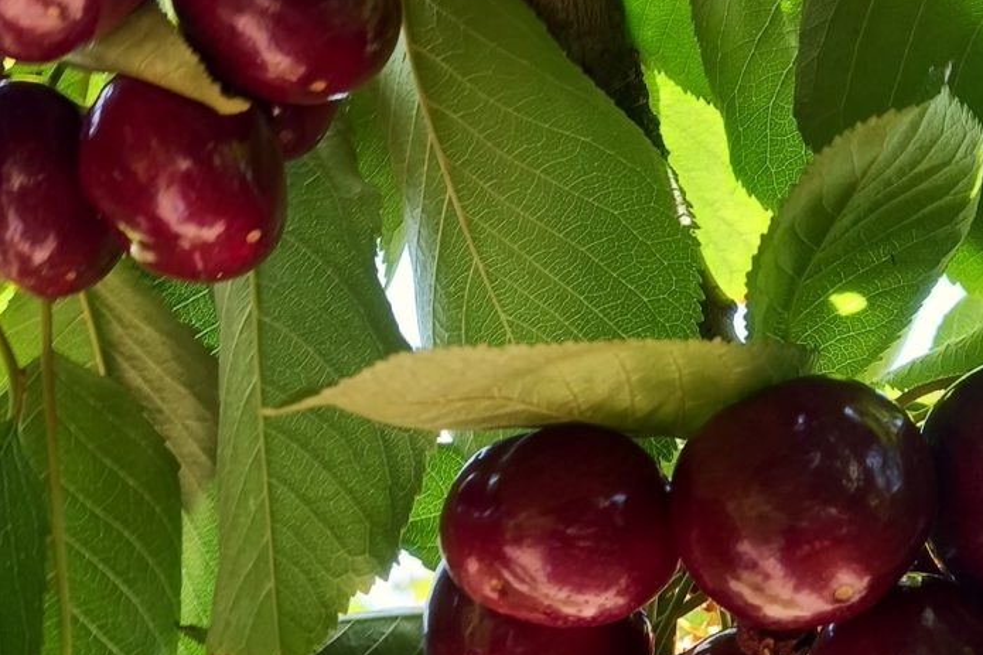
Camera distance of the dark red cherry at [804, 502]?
0.199 meters
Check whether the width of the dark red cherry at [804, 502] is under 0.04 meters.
Yes
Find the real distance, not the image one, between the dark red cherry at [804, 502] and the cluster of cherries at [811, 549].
0.004 meters
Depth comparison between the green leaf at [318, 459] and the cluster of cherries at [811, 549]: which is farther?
The green leaf
